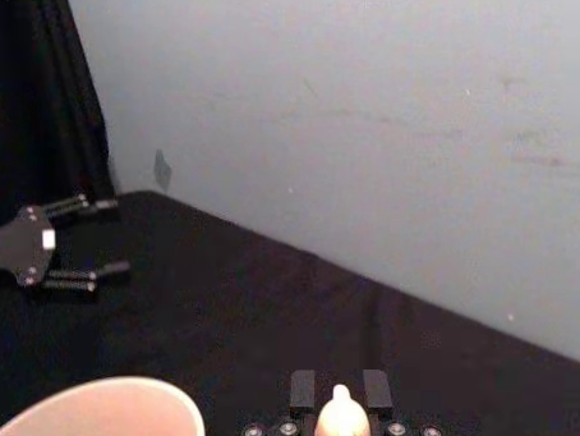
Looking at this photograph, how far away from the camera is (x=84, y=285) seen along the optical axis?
1.226 ft

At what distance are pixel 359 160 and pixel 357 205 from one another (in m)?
0.05

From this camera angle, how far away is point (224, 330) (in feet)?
1.62

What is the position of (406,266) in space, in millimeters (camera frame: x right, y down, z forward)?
(122, 51, 519)

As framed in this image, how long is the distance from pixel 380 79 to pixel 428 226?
0.15 meters

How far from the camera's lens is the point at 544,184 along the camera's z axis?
37.7 cm

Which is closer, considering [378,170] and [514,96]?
[514,96]

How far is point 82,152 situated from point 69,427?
773 mm

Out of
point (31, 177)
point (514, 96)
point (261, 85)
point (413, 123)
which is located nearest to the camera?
point (514, 96)

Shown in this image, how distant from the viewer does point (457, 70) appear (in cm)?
40.2

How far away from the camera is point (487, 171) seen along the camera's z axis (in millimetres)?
411

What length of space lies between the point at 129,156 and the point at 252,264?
1.527ft

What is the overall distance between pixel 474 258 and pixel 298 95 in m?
0.26

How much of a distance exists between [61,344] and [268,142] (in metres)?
0.32

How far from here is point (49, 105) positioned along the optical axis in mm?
948

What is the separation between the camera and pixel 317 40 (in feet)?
1.67

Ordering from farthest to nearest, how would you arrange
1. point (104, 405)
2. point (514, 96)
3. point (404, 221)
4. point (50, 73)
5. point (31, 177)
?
point (31, 177) > point (50, 73) > point (404, 221) > point (514, 96) > point (104, 405)

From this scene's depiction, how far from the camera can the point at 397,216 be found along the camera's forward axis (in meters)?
0.51

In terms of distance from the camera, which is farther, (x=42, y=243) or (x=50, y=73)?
(x=50, y=73)

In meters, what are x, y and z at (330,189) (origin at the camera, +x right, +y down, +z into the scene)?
(0.046, -0.032, 0.569)

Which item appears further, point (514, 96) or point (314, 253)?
point (314, 253)

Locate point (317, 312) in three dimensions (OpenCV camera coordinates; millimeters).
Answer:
(28, 95, 501)

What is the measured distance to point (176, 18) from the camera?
0.69 metres
